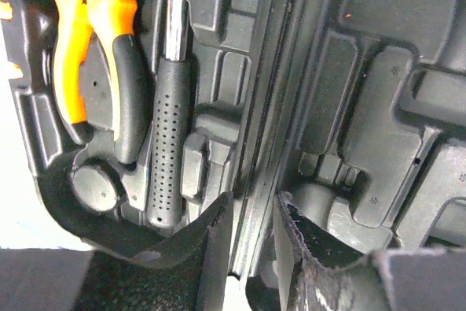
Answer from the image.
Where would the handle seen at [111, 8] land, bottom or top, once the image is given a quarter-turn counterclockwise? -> bottom
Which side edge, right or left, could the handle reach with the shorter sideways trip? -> left
